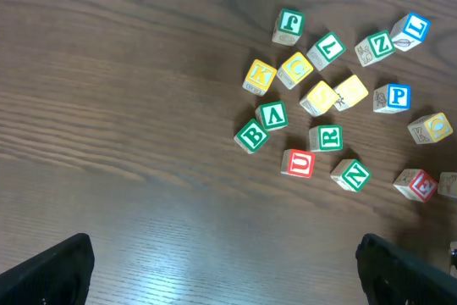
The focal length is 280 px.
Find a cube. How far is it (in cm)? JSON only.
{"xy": [299, 159], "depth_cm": 32.8}
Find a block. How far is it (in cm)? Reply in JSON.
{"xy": [411, 28], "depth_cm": 34.6}
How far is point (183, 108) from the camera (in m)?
0.354
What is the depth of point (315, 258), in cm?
35.4
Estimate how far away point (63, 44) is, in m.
0.348
